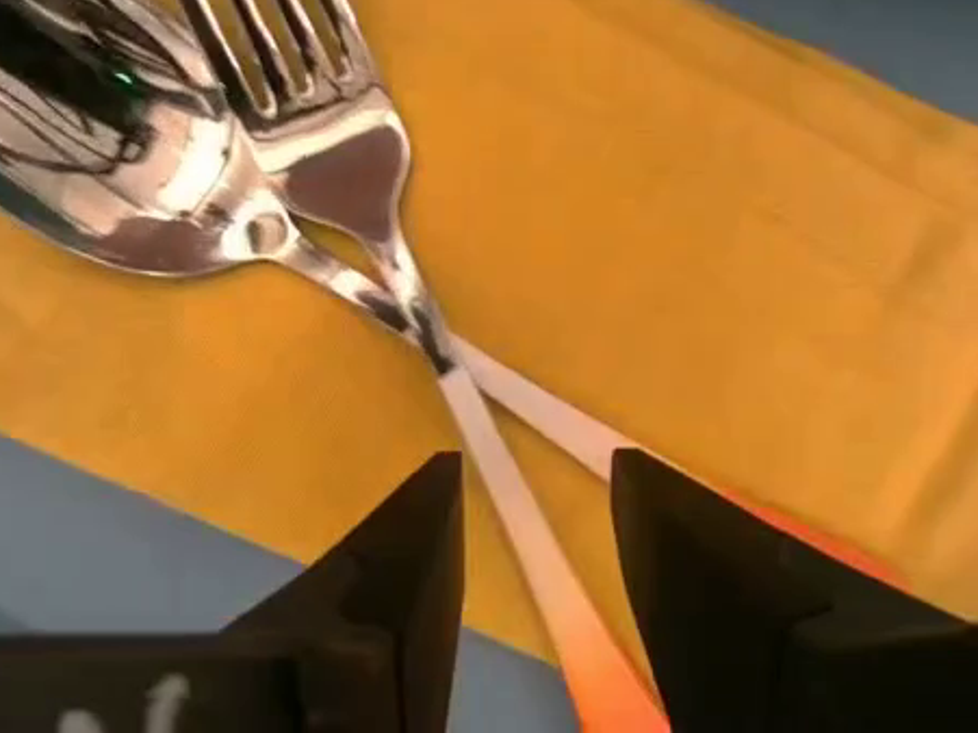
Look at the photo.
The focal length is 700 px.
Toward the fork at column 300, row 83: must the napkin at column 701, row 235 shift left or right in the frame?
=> left
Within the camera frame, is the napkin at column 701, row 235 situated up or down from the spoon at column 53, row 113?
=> down
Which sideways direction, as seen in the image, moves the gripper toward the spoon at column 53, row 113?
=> left
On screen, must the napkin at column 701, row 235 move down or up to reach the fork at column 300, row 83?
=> up
